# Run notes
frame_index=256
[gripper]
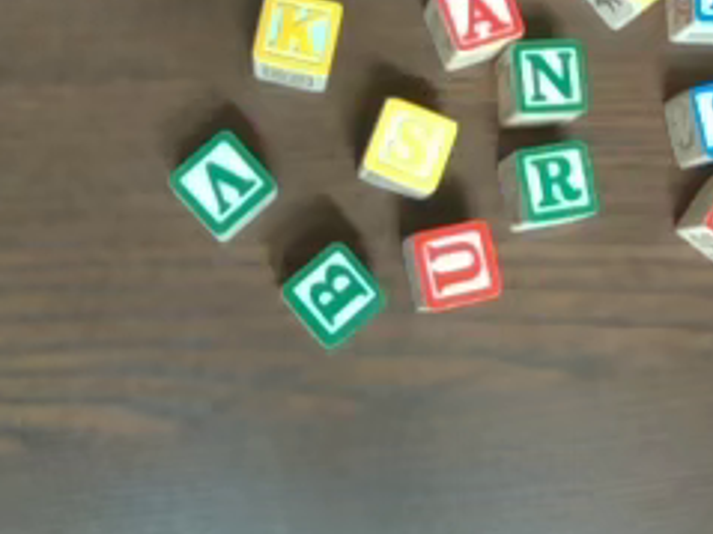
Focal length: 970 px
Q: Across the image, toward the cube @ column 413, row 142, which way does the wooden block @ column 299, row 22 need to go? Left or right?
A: Right.
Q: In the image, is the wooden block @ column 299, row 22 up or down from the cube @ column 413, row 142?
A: Up.
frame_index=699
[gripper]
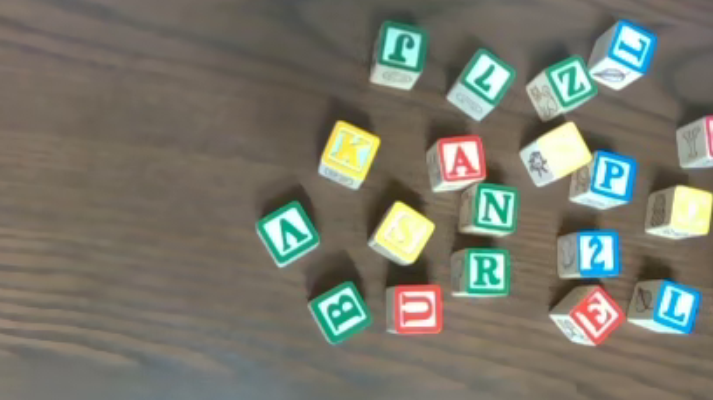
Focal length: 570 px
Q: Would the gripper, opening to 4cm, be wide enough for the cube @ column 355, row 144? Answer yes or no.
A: Yes.
